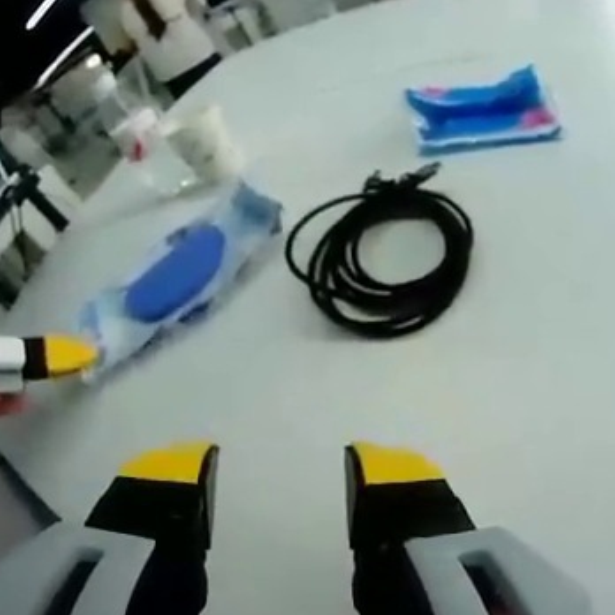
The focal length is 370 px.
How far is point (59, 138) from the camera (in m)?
4.005
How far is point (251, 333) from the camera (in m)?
0.240
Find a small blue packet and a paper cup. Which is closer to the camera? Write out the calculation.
Small blue packet: at (193, 267), depth ≈ 29.3 cm
Paper cup: at (197, 135), depth ≈ 36.8 cm
Comparison: 29.3 < 36.8
Answer: small blue packet
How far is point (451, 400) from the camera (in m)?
0.151
